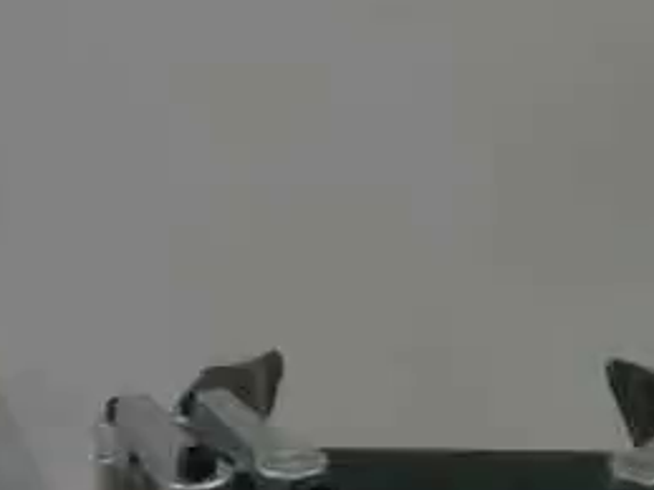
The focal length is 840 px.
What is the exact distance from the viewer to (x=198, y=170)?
2.253 ft

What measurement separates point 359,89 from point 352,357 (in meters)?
0.219

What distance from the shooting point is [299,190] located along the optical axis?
0.679 metres

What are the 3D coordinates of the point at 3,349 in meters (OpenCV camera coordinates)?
(-0.272, 0.086, 0.746)

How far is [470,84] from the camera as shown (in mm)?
646

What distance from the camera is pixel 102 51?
0.678m

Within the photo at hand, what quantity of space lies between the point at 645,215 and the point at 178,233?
0.381m

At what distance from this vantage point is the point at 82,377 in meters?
0.739

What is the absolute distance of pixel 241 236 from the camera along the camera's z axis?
0.693 meters

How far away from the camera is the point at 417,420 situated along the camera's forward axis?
2.291 feet

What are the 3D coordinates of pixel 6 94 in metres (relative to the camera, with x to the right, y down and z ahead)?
(-0.260, -0.124, 0.697)

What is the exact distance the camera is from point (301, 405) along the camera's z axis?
71.0 cm

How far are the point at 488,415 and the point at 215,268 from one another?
0.833ft

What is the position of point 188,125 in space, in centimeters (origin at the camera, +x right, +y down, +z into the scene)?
(-11.1, -9.8, 68.0)

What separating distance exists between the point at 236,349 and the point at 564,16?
381mm

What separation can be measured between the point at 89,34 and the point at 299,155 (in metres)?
0.194

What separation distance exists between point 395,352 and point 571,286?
154 millimetres

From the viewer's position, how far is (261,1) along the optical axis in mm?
652
